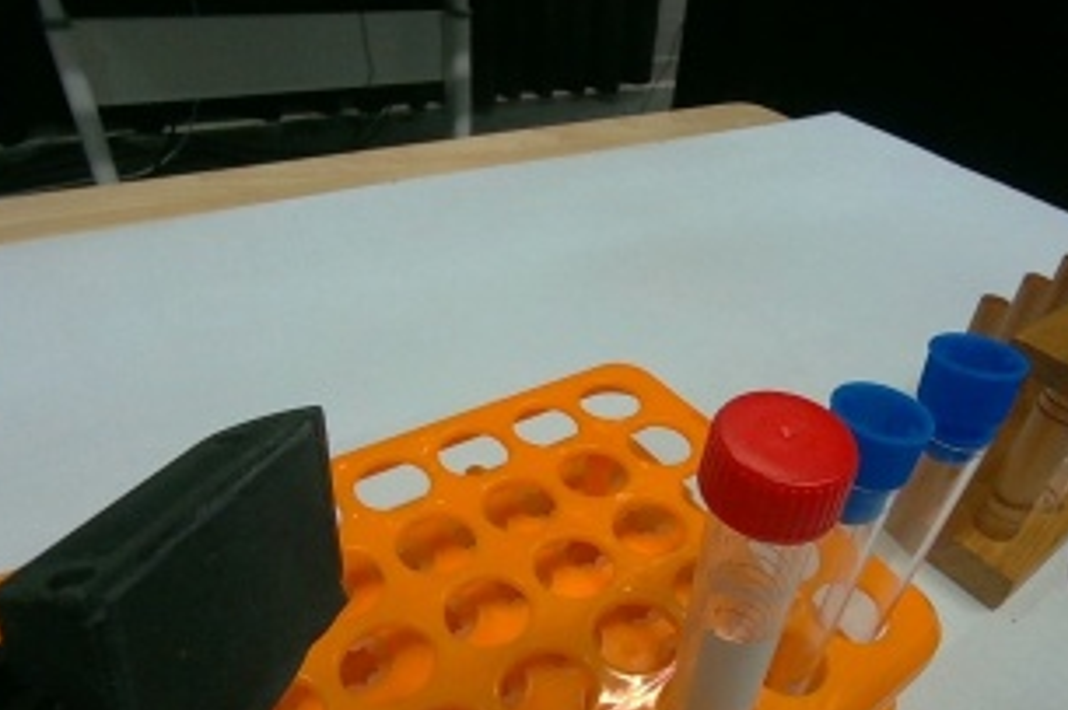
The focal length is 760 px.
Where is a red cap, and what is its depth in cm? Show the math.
Pixel: (779, 459)
Edges: (708, 440), (845, 494)
Size in the image = sqrt((845 - 708)^2 + (494 - 440)^2) = 147 px
True size: about 1.9 cm
Distance from the camera = focal length * true size / size in the image = 760 * 1.9 / 147 = 9.8 cm
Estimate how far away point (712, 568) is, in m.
0.114
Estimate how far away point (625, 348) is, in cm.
33.1
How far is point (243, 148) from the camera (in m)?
1.850
